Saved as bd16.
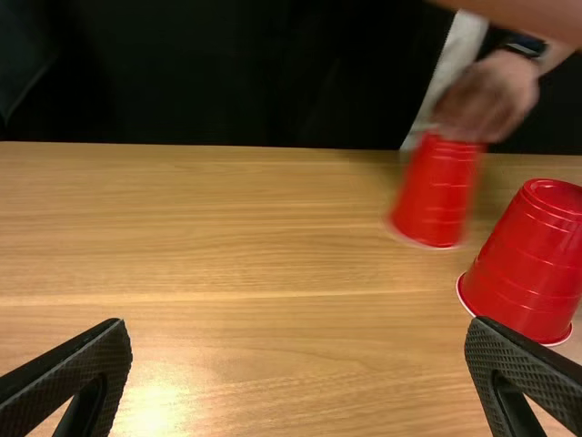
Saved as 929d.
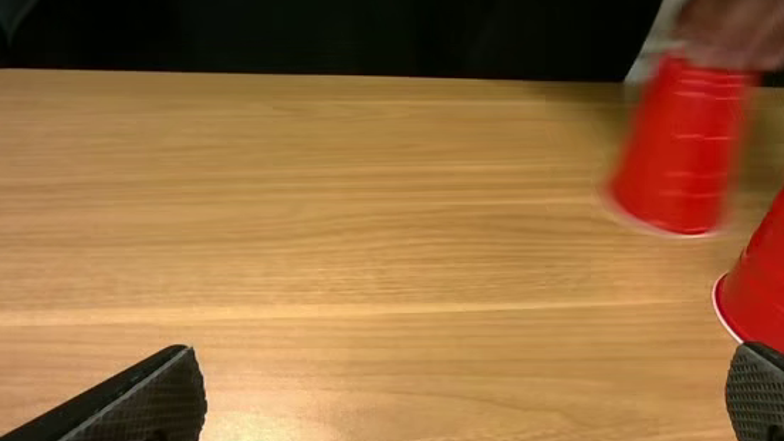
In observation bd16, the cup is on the right.
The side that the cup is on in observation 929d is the right.
